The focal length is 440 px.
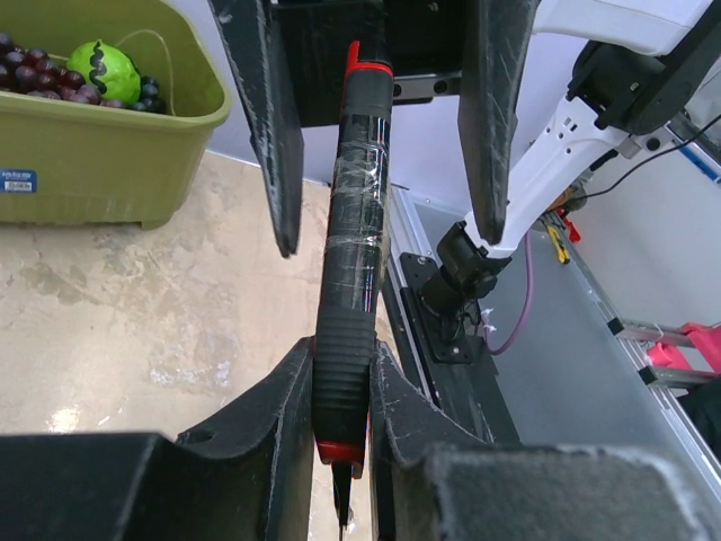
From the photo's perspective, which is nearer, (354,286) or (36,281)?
(354,286)

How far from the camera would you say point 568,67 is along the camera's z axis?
28.73 inches

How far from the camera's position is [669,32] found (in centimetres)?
34.8

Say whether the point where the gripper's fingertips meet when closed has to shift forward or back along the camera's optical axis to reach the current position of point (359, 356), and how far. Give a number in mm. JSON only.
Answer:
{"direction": "back", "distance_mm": 27}

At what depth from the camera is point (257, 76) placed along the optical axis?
0.441ft

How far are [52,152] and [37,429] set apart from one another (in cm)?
22.5

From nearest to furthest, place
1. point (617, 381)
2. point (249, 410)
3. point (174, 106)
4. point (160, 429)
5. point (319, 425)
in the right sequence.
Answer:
1. point (249, 410)
2. point (319, 425)
3. point (160, 429)
4. point (174, 106)
5. point (617, 381)

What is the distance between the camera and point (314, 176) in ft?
2.59

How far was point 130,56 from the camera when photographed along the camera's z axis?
1.798 ft

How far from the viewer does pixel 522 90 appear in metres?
0.75

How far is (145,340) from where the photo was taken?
1.395ft

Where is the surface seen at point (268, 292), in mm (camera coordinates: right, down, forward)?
(-122, 23, 543)

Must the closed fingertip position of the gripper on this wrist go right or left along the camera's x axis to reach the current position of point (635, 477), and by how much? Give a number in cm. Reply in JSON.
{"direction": "right", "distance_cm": 2.8}

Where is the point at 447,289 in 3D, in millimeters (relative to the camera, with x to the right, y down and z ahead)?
(112, 21, 617)

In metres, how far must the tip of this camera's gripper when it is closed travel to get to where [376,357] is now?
0.03

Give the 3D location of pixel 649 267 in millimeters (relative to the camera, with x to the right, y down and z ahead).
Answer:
(1168, -27, 1804)

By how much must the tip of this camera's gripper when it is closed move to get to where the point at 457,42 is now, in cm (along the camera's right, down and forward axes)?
(4.5, -11.8, 2.8)

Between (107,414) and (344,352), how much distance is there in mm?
339

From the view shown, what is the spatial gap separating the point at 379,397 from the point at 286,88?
0.11 metres

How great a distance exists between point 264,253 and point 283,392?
0.51m

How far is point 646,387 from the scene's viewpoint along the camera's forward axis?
0.82 m

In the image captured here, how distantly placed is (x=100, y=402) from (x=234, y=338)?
0.14m

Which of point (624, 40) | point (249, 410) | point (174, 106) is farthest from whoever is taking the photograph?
point (174, 106)

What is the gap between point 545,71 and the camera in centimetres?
73.0

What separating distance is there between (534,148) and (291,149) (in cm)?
40.8

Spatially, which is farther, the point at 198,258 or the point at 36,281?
the point at 198,258
